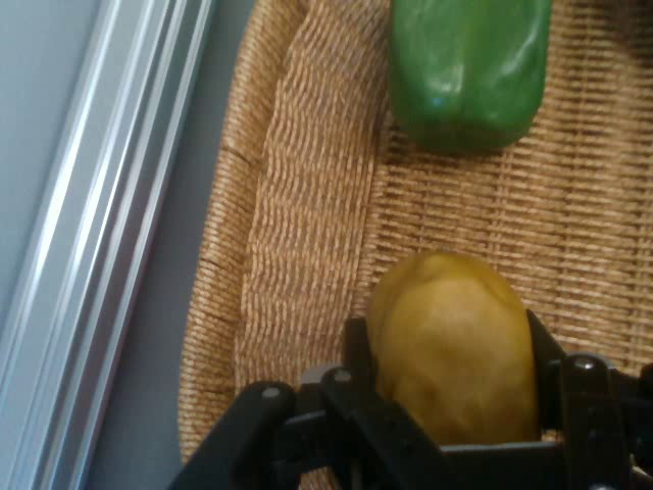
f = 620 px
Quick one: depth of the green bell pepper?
231 mm
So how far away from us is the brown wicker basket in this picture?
283 mm
